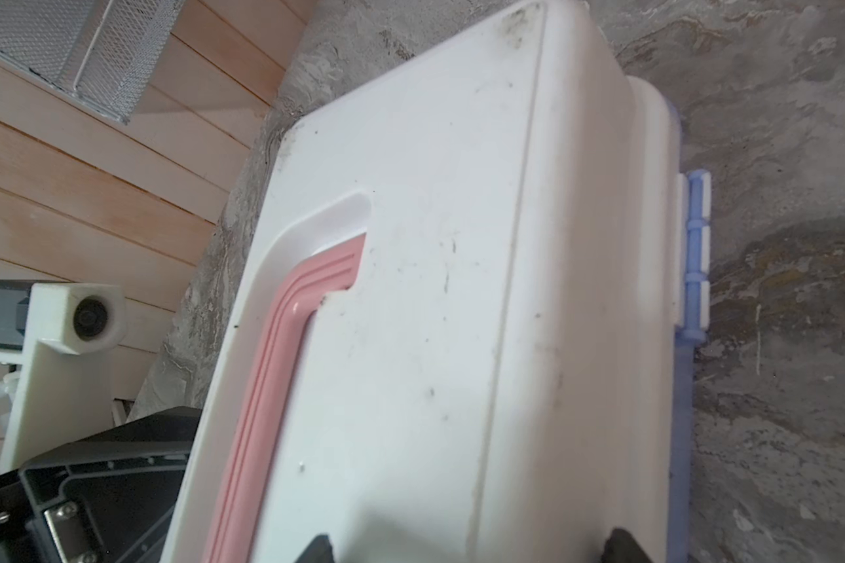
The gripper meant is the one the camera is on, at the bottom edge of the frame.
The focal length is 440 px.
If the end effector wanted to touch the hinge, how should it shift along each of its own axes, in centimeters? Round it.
7 cm to the right, 4 cm up, 6 cm forward
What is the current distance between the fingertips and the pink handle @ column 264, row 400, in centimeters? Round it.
~8 cm
